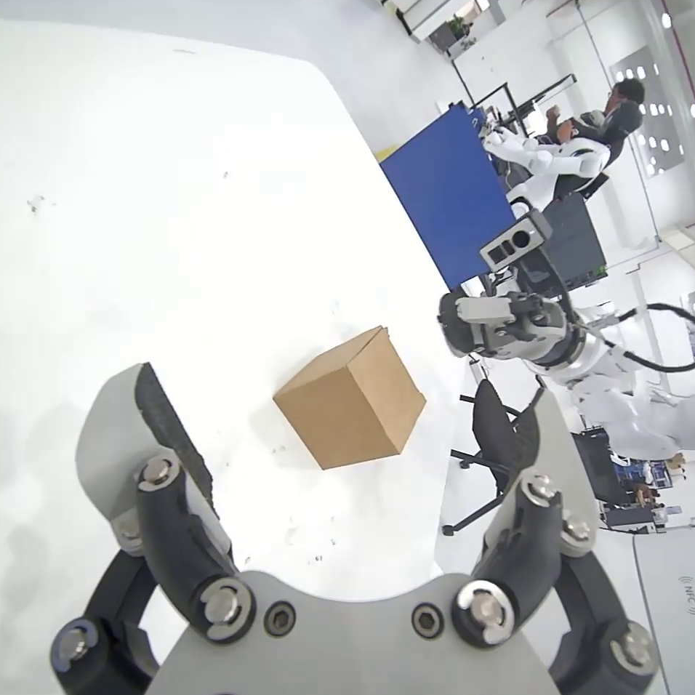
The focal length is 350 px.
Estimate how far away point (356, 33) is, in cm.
339.1
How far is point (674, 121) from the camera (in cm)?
496.2
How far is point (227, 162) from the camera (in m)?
0.33
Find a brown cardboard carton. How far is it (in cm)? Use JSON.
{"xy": [355, 404], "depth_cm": 25.7}
